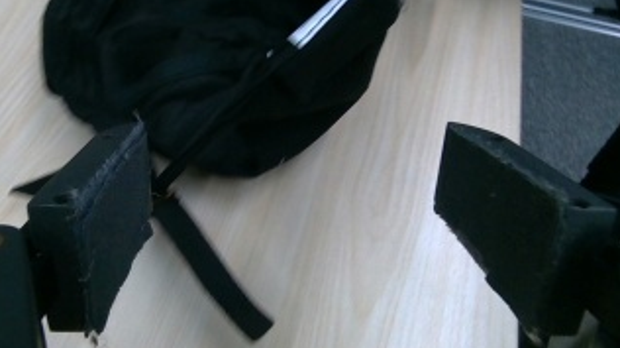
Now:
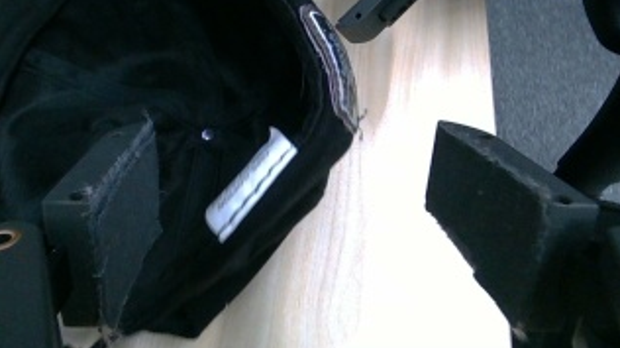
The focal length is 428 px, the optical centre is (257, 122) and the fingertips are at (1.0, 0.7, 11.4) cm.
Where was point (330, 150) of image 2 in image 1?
[381, 2]
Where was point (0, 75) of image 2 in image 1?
out of view
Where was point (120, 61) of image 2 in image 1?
out of view
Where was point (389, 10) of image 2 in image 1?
out of view
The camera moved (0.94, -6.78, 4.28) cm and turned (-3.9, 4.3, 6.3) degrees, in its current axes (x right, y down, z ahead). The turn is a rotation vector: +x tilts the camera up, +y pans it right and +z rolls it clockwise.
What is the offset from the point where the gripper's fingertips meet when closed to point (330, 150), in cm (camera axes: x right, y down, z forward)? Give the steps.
Same point in image 1: (381, 2)
Lens distortion: small
Corrected for the turn = (381, 2) rotated by (3.9, -4.3, -6.3) degrees = (334, -39)
Disparity in y = -39 - 150 = -189 px
Pixels from centre = -39 - 122 = -161 px
Depth = (focal length · move down - pixels from centre · move ahead) / disparity = (428 · (-6.78) - (-161) · 4.28) / (-189) = (-2901.84 - (-689.08)) / (-189) = -2212.76 / (-189) = 11.7 cm
Right of the camera = (x - centre x) · depth / focal length = (330 - 257) · 11.7 / 428 = 2.0 cm
Down from the camera = (y - centre y) · depth / focal length = (150 - 122) · 11.7 / 428 = 0.8 cm
Offset = (right, down, depth) - fingertips = (2.0, 0.8, 11.7) - (1.0, 0.7, 11.4) = (1.0, 0.1, 0.3) cm
Would the fingertips close on that exact spot? yes
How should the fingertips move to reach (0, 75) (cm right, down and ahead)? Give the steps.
Same point in image 1: out of view, so can't triangulate
Estimated depth ≈ 22.2 cm
Right of the camera = (x - centre x) · depth / focal length = (0 - 257) · 22.2 / 428 = -13.3 cm
Down from the camera = (y - centre y) · depth / focal length = (75 - 122) · 22.2 / 428 = -2.4 cm
Offset = (right, down, depth) - fingertips = (-13.3, -2.4, 22.2) - (1.0, 0.7, 11.4) = (-14.3, -3.1, 10.8) cm
Would the fingertips close on that exact spot? no
